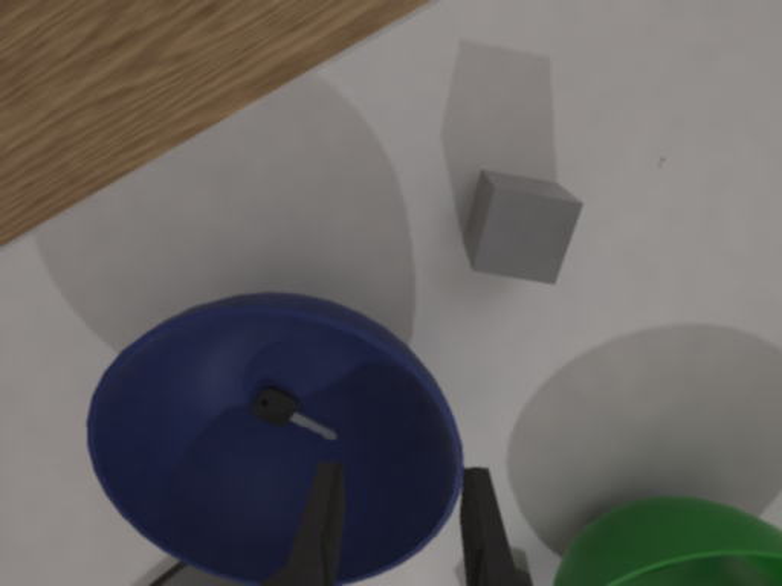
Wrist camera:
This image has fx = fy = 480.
**Question:** State the lateral offset of the key with respect to the gripper tips.
**Answer:** 61 mm left

**Question:** How far is the block seen at (520,226) laterally from where the fingertips are?
**Answer:** 42 mm right

**Question:** To get my fingers lined up with the spot at pixel (466,72), which way and how far do I move sideways?
**Answer:** 22 mm right

**Question:** Break down the path from the hand to the spot at pixel (649,60) into its three gripper-frame parts.
**Answer:** 91 mm right / 122 mm up / 98 mm forward

